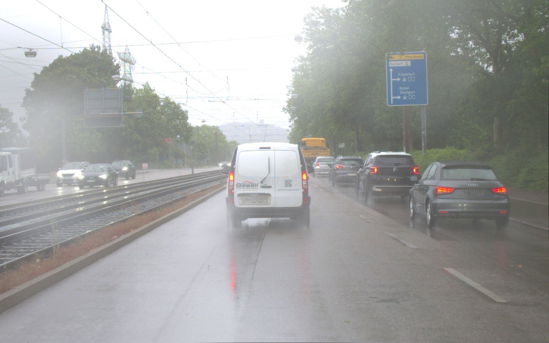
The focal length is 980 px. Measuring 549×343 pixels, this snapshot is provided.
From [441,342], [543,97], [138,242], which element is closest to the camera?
[441,342]

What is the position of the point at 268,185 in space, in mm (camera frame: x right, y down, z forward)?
(-87, 348, 19372)

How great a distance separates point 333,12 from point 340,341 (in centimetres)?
6816

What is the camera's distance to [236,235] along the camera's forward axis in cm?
1887

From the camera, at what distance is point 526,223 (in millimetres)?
19531

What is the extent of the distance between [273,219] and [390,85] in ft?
147

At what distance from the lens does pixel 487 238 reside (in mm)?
17989

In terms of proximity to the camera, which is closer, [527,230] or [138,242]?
[138,242]

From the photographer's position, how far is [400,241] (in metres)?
17.7

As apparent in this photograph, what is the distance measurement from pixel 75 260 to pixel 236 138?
18.4 feet

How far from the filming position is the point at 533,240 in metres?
19.5

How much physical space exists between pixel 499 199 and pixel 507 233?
71 cm

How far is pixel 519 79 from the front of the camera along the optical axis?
143ft

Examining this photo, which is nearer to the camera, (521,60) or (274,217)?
(274,217)

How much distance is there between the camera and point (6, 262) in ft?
54.2

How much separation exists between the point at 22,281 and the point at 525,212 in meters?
11.1

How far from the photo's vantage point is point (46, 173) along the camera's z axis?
5527cm

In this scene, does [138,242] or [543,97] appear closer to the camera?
[138,242]

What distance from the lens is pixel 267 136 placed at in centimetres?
1947

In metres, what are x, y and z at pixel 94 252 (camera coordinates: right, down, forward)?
(-2.89, 1.37, 15.95)

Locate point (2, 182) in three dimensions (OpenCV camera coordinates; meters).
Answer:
(-13.10, 0.69, 47.53)

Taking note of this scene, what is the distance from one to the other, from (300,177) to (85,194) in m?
26.1

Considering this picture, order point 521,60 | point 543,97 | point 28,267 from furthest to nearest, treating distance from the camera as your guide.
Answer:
point 521,60 → point 543,97 → point 28,267
